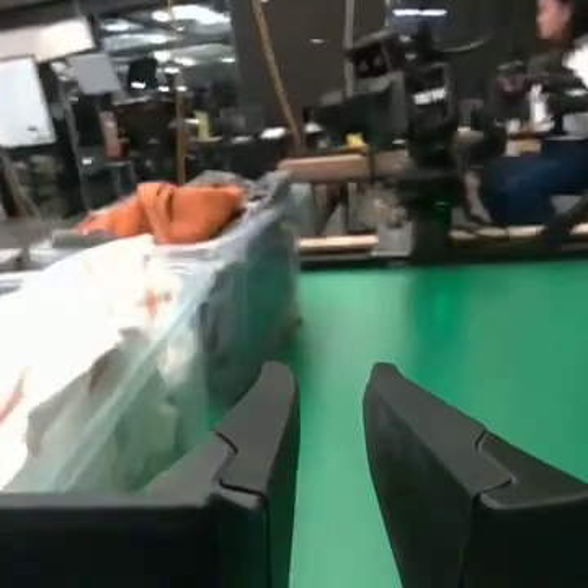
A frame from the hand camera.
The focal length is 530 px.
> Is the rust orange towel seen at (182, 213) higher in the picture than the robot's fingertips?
Yes.
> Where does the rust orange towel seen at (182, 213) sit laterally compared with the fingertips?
From here, 4 in to the left.
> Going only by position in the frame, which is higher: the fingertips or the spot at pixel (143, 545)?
In the frame, the fingertips appear higher than the spot at pixel (143, 545).
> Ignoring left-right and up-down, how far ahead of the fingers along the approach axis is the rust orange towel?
16 in from the fingertips.
